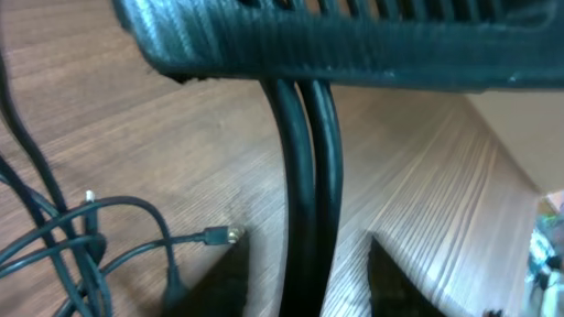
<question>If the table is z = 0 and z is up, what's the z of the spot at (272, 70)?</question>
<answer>30.4 centimetres</answer>
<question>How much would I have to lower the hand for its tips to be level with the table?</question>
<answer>26.2 centimetres</answer>
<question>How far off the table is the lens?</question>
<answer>34.4 centimetres</answer>
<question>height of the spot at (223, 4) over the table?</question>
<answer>30.6 centimetres</answer>
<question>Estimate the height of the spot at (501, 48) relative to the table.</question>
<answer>32.6 centimetres</answer>
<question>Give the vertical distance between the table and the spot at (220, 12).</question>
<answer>30.5 centimetres</answer>
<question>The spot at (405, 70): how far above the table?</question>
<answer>31.5 centimetres</answer>
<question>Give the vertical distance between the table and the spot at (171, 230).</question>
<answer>0.0 centimetres</answer>
